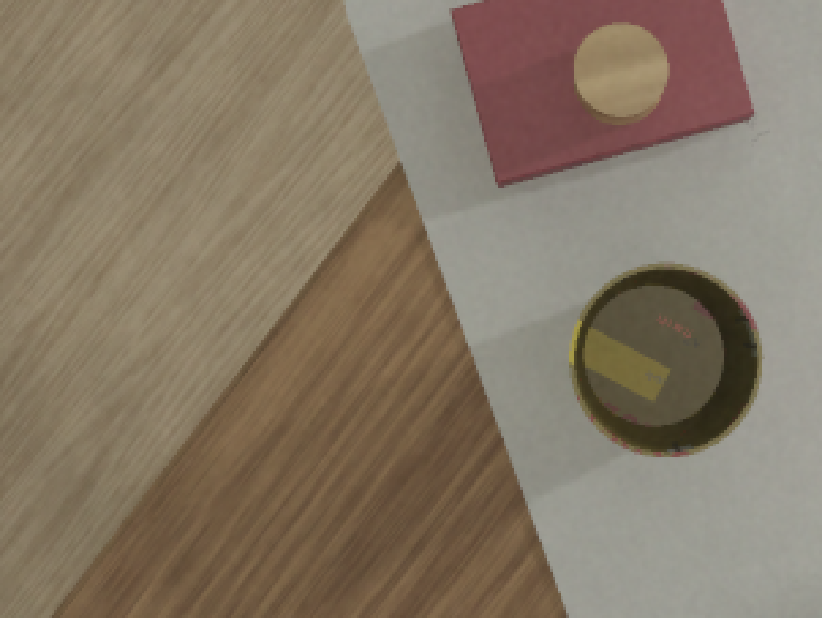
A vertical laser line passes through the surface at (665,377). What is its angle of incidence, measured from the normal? 0 degrees
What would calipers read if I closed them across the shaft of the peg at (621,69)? 2 centimeters
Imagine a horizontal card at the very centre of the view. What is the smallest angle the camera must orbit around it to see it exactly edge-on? 85 degrees
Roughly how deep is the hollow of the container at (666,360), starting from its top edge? 6 centimeters
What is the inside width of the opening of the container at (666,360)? 4 centimeters
